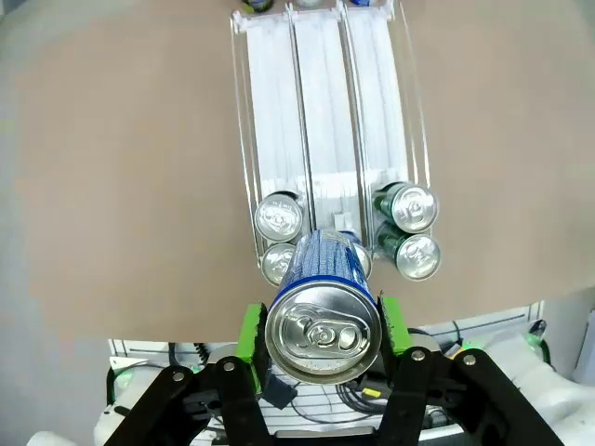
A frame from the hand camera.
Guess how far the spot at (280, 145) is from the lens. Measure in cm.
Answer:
~47.0 centimeters.
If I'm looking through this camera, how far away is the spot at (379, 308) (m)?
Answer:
~0.147 meters.
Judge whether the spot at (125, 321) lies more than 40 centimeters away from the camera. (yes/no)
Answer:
Yes.
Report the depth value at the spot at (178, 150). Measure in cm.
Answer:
~48.4 centimeters.
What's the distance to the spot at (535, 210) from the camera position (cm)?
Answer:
~47.1 centimeters.
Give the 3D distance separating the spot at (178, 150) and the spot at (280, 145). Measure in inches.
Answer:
~6.2 inches.
